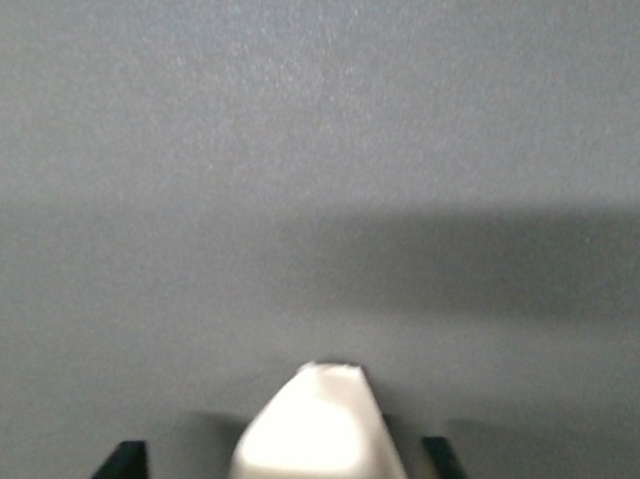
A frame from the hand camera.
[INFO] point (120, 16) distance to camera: 15.5 cm
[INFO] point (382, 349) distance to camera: 15.6 cm
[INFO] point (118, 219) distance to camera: 16.5 cm
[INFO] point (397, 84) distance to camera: 14.5 cm
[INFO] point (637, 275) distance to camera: 14.1 cm
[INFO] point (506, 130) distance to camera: 14.2 cm
